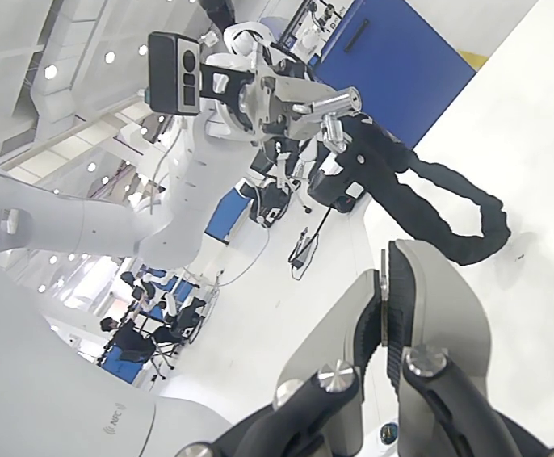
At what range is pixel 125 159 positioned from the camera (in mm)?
6578

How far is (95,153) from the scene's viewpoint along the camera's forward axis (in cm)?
662.3

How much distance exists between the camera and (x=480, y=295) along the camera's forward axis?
40.4 centimetres

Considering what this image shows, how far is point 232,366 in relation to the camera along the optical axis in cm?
356.3

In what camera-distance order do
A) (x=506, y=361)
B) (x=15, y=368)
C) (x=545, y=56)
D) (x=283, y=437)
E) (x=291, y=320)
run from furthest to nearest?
(x=291, y=320), (x=545, y=56), (x=15, y=368), (x=506, y=361), (x=283, y=437)

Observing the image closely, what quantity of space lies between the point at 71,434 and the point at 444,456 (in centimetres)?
44.6

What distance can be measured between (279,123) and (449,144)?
46.1 centimetres

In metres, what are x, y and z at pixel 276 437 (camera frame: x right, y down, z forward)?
(-0.001, 0.039, 0.071)

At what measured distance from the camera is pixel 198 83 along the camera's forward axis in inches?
15.04

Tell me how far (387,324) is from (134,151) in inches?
274.64

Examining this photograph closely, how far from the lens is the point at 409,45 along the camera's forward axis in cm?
148.2

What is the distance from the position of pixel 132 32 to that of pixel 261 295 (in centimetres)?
460.9

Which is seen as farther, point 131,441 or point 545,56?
point 545,56

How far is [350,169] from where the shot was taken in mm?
367

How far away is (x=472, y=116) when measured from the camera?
2.182ft

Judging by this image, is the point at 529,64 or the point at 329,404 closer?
the point at 329,404

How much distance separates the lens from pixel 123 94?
6.58 metres

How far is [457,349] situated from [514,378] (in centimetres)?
30.2

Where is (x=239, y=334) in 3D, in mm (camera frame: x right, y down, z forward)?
(-371, 1008, 3849)

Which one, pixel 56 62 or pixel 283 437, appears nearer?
pixel 283 437

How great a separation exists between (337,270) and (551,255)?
239.4 centimetres

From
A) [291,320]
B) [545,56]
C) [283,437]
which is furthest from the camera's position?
[291,320]

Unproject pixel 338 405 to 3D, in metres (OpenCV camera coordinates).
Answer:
(0.012, 0.035, 0.074)
